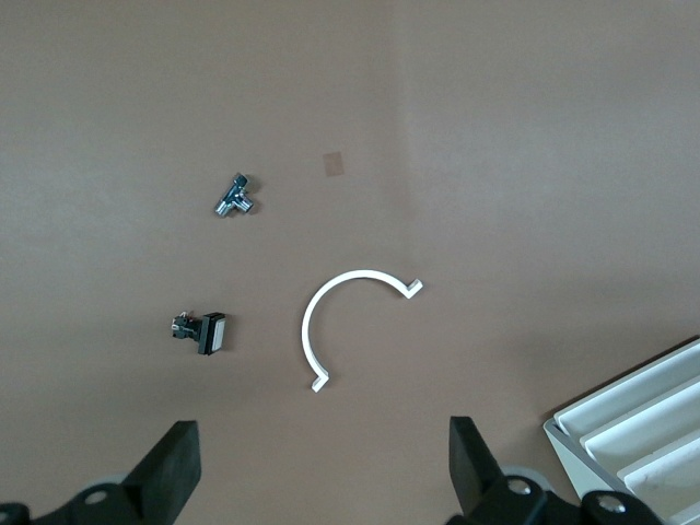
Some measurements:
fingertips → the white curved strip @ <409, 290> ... 0.397 m.
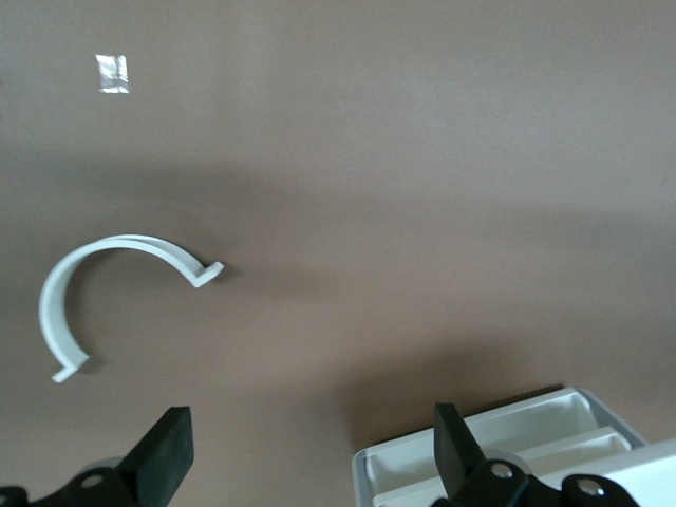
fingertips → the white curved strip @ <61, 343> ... 0.348 m.
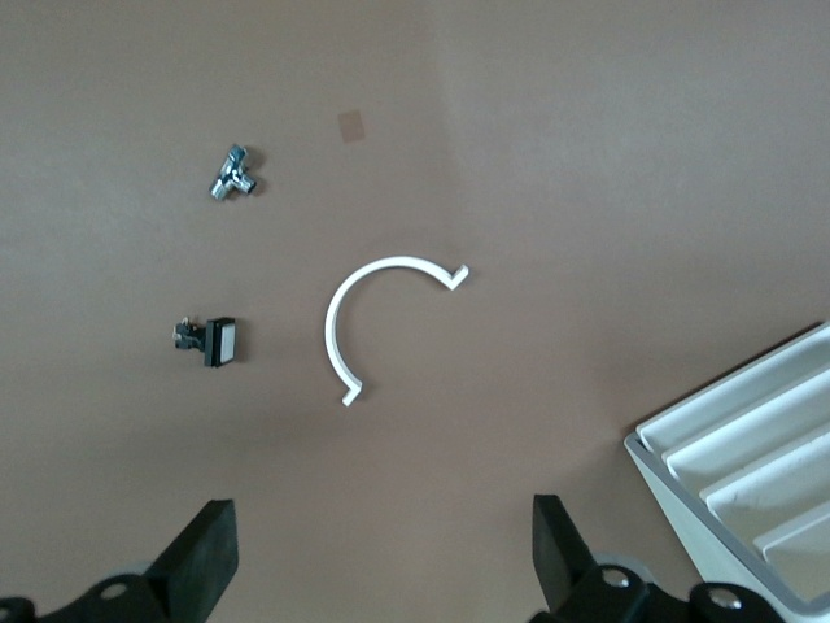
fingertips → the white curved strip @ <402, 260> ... 0.391 m.
